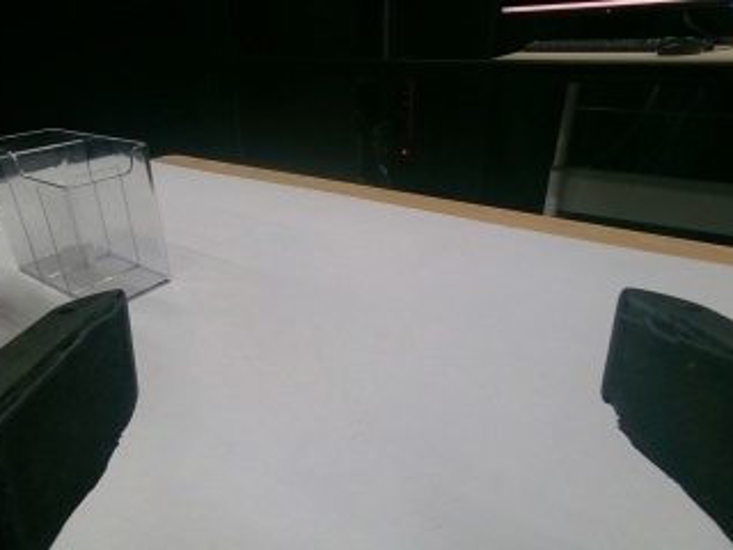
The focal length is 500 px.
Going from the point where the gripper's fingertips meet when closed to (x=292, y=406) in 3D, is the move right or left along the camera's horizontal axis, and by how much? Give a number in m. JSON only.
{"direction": "left", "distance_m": 0.036}

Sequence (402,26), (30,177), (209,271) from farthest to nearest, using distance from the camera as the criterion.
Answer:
1. (402,26)
2. (209,271)
3. (30,177)

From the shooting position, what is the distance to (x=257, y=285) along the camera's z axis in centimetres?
35.7

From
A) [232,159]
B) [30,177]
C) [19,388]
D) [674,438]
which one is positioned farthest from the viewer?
[232,159]

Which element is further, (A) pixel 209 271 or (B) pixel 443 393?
(A) pixel 209 271

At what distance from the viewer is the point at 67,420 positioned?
2.58 inches

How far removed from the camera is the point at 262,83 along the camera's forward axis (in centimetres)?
163.8

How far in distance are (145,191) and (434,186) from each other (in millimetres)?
1813

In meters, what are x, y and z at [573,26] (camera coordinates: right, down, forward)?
(0.633, -0.765, 1.584)

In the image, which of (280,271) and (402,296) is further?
(280,271)

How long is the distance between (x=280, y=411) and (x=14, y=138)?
30.1 centimetres

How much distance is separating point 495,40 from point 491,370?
146.0 centimetres

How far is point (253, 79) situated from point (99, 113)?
554 mm

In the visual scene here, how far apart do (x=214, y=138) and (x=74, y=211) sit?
1.42 metres

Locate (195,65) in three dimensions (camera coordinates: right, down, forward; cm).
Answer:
(-52.8, -64.8, 149.2)

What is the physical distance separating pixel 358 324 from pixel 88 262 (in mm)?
178

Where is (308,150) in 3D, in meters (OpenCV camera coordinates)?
(-0.208, -0.438, 1.736)

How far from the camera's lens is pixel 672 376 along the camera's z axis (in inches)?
3.16

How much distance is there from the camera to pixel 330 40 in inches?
62.15

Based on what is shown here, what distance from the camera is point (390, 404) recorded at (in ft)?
0.82

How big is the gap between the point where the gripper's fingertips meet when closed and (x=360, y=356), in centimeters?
17.6

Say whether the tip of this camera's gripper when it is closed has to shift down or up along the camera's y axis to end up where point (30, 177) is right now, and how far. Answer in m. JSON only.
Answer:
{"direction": "up", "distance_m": 0.069}

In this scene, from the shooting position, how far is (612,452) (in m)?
0.23

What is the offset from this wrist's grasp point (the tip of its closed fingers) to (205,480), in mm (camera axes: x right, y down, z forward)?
(-66, 79, 90)

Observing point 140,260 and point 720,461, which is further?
point 140,260

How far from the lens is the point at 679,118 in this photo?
1778mm

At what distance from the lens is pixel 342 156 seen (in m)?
1.74
